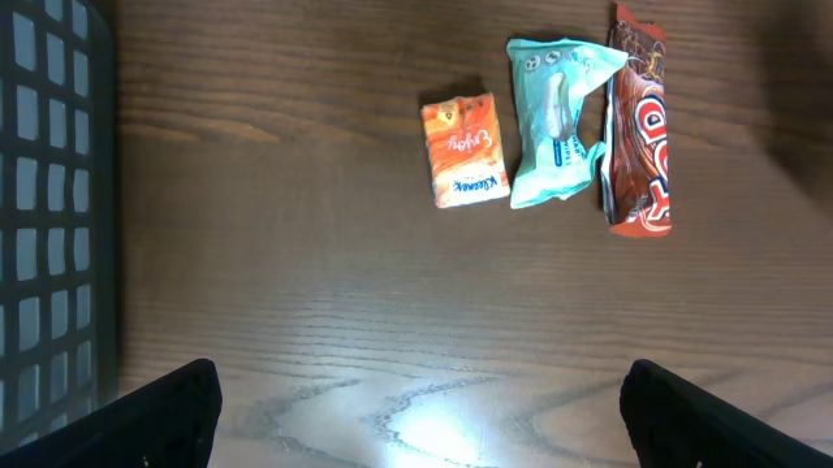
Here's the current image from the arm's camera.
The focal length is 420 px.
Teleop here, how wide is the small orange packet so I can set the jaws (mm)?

~49 mm

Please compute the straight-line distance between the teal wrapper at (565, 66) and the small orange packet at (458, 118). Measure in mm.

~79 mm

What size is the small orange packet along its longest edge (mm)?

~75 mm

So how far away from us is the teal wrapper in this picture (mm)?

~284 mm

